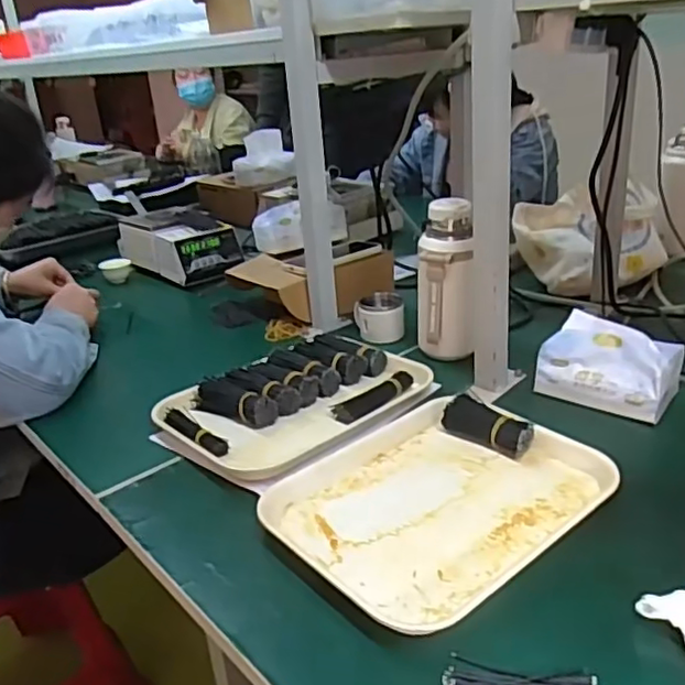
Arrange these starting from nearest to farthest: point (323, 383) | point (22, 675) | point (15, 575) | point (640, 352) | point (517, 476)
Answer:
point (517, 476)
point (640, 352)
point (323, 383)
point (15, 575)
point (22, 675)

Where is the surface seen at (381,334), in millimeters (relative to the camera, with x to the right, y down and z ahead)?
(57, -12, 976)

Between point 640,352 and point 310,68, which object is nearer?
point 640,352

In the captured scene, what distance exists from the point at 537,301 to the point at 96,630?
3.327 feet

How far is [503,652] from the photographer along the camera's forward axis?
483 millimetres

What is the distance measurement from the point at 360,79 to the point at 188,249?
1.597ft

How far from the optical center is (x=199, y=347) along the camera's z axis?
110.2 centimetres

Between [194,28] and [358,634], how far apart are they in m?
1.17

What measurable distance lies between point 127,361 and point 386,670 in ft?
2.33

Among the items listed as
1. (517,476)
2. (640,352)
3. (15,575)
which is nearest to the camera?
(517,476)

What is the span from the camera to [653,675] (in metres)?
0.46

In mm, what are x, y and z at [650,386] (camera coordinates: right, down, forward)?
(337, 48, 731)

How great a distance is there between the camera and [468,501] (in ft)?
2.09

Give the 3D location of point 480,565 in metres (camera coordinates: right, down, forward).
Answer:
(0.116, 0.187, 0.560)

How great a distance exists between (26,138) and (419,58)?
1.871 ft

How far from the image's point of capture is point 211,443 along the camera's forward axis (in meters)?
0.73

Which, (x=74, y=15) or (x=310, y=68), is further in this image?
(x=74, y=15)

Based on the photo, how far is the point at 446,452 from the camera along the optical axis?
0.71m

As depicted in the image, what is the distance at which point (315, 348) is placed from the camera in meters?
0.93

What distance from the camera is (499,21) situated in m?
0.66

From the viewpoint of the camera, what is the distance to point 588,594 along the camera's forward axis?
514mm

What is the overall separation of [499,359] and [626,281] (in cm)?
38.5

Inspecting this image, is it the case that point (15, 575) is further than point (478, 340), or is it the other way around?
point (15, 575)
